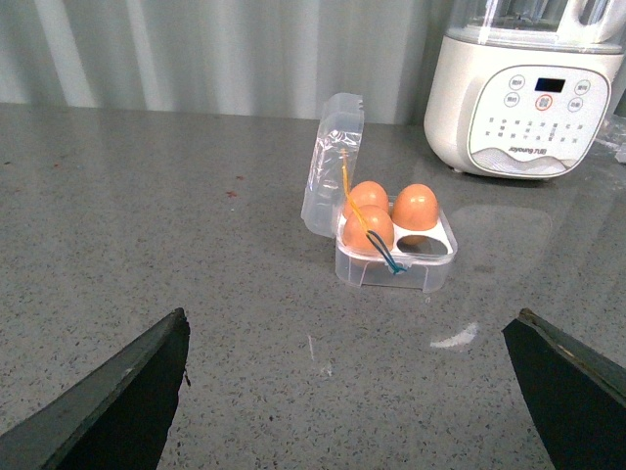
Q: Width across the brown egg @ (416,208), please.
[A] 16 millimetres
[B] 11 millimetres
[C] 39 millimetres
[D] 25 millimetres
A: [C] 39 millimetres
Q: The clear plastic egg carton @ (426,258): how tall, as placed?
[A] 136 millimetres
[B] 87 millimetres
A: [A] 136 millimetres
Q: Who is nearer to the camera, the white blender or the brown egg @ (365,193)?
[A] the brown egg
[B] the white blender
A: [A] the brown egg
